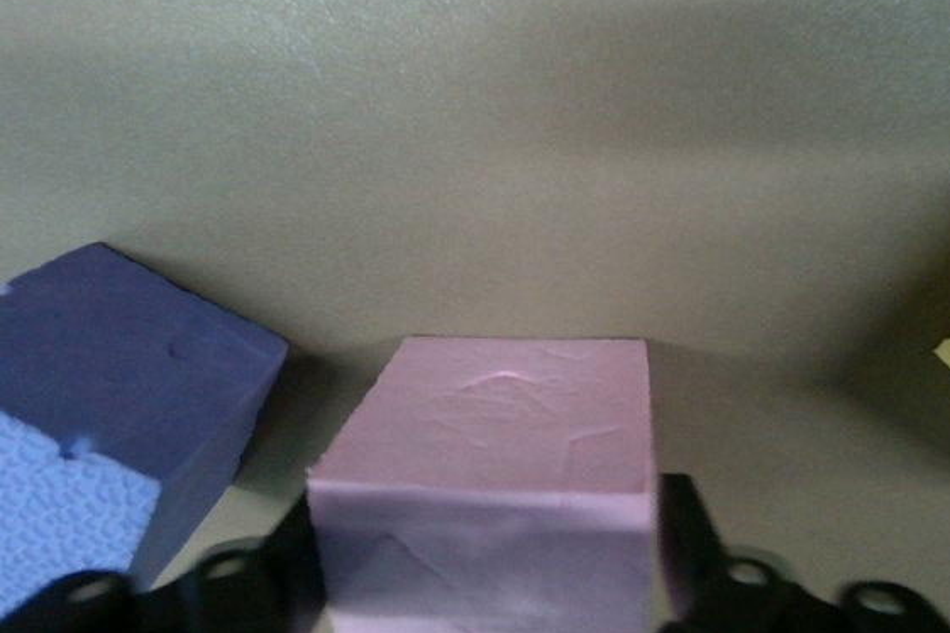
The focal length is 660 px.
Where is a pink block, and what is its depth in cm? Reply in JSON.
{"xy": [483, 495], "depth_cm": 11.7}
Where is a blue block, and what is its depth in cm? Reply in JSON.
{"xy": [132, 381], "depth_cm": 13.9}
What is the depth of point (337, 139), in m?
0.16
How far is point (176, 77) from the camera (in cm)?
15.3
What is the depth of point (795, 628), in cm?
10.4
